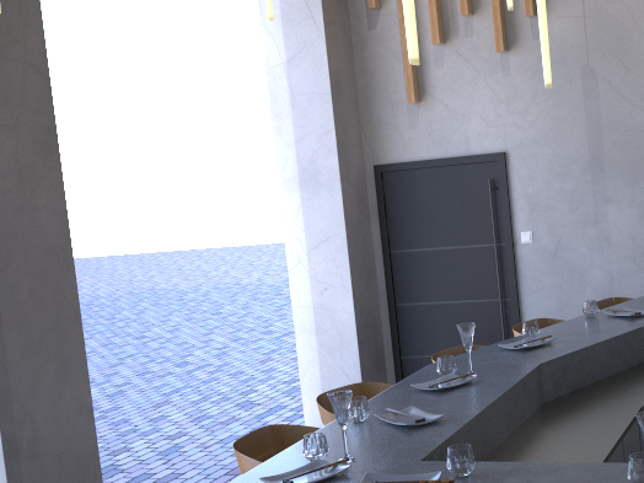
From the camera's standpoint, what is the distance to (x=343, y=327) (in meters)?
7.86

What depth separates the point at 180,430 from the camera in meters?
9.54

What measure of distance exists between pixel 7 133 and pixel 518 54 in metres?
3.94

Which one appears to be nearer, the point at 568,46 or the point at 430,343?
the point at 568,46

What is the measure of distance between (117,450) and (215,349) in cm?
491

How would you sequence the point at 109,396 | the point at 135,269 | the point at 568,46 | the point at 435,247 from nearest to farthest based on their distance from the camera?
1. the point at 568,46
2. the point at 435,247
3. the point at 109,396
4. the point at 135,269

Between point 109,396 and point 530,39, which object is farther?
point 109,396

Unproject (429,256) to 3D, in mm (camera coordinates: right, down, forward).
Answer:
(792, 109, 7983)

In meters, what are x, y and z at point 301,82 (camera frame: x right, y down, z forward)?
(-0.14, -1.13, 7.81)

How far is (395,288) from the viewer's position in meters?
8.13

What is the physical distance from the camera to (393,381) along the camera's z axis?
27.0ft

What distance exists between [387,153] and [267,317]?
28.9ft

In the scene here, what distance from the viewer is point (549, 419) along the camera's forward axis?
177 inches

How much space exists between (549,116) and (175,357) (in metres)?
7.47

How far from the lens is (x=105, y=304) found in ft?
70.0

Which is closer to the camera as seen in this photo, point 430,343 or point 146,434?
point 430,343

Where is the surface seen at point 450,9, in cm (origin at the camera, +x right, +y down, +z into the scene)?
(91, -165, 773)

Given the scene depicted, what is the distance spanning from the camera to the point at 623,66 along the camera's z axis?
7.23m

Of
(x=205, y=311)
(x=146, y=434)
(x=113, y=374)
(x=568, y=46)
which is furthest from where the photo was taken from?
(x=205, y=311)

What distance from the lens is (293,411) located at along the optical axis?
979 cm

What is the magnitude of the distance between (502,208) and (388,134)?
1.02m

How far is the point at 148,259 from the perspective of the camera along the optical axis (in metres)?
33.4

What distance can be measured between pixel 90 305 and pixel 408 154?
14.5 metres
